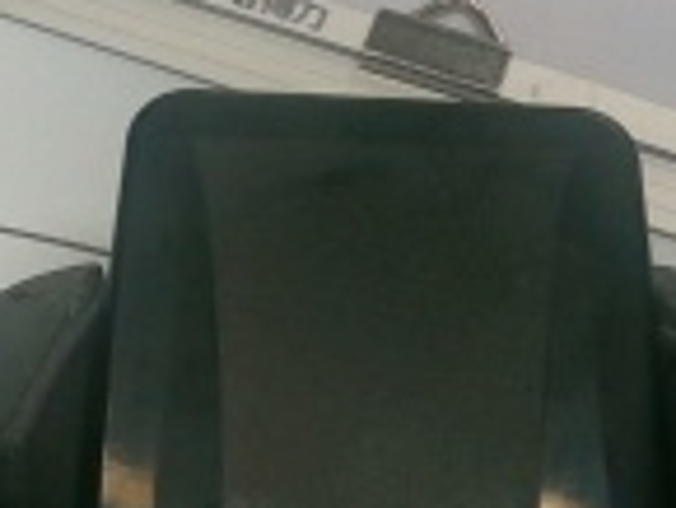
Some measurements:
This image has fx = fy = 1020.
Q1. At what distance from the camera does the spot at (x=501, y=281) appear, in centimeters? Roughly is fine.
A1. Approx. 8 cm.

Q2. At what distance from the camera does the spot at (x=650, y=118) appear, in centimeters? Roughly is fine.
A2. Approx. 13 cm.

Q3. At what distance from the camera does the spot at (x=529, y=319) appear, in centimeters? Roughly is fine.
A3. Approx. 8 cm.

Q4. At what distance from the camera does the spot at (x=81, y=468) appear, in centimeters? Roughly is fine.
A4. Approx. 8 cm.

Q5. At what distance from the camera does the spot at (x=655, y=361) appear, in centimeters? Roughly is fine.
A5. Approx. 9 cm.

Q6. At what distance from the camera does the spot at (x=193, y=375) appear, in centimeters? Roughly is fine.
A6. Approx. 8 cm.

